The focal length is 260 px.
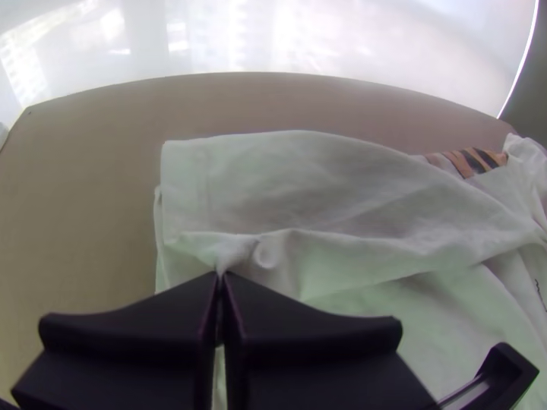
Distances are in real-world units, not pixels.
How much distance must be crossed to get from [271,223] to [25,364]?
0.193 m

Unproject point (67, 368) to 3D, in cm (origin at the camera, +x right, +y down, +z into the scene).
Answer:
(-3.5, 3.0, 2.9)

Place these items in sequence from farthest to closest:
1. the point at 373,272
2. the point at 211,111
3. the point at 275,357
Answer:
the point at 211,111
the point at 373,272
the point at 275,357

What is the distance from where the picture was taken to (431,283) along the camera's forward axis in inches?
6.38

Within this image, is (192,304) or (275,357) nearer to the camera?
(275,357)

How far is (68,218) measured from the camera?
6.30 inches

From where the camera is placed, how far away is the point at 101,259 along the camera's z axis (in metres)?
0.148

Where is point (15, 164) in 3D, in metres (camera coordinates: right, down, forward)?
(-0.280, -0.049, 0.181)

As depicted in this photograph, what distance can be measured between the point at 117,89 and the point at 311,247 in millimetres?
313

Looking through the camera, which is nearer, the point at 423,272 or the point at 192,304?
the point at 192,304

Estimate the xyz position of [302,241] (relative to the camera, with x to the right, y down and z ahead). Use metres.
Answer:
(0.017, 0.021, 0.151)

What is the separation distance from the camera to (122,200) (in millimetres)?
179

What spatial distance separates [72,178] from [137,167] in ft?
0.215

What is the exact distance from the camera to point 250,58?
348 millimetres

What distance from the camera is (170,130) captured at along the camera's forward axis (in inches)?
9.27

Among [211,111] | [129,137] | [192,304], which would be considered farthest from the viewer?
[211,111]

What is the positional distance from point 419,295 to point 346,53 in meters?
0.367

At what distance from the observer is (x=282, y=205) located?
0.155 m

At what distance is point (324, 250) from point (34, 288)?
20.2 cm

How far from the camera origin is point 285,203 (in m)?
0.155

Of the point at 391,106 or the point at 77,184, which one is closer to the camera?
the point at 77,184

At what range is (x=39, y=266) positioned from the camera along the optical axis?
131 millimetres

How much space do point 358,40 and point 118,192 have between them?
404 millimetres
